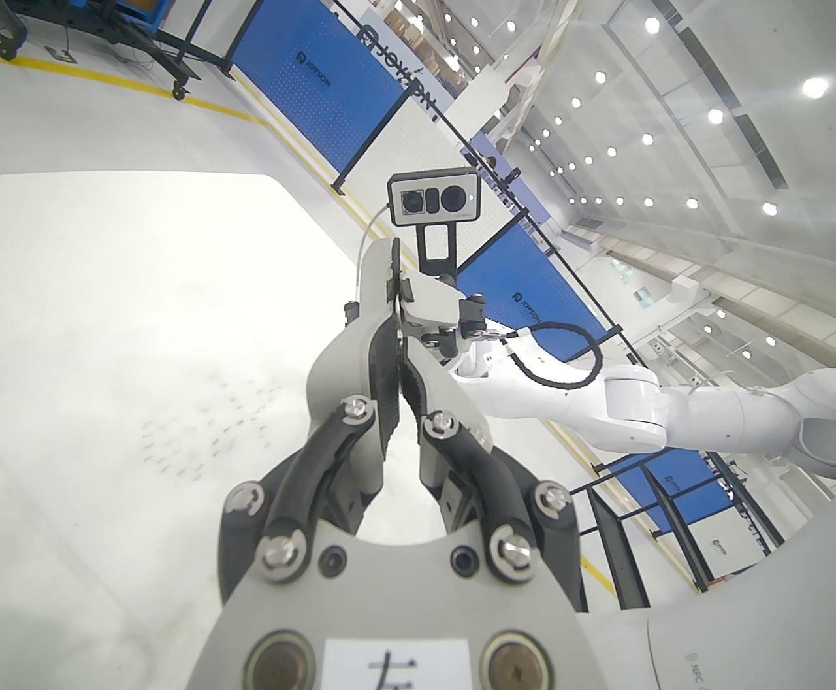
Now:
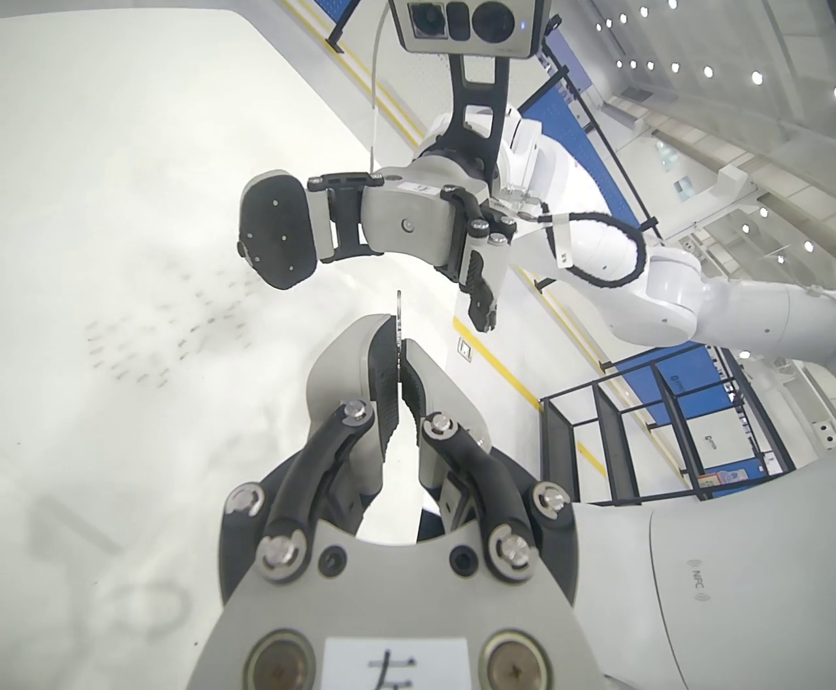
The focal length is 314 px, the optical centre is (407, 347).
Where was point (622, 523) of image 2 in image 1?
[623, 624]
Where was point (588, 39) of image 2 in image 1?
[544, 182]
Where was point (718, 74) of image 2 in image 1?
[657, 203]
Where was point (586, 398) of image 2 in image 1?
[583, 504]
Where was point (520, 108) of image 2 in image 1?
[491, 239]
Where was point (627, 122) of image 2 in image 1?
[584, 245]
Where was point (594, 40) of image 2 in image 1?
[549, 183]
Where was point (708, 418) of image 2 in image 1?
[711, 520]
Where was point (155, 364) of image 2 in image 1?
[192, 459]
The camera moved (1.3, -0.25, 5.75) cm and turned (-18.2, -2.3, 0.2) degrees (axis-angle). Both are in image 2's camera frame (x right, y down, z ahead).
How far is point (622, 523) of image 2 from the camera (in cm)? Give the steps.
Match in image 1: (623, 624)
Lens distortion: too large to triangulate
Estimated depth: about 38.3 cm
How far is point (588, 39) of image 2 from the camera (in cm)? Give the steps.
Match in image 1: (544, 182)
Lens distortion: too large to triangulate
Estimated depth: about 439.4 cm
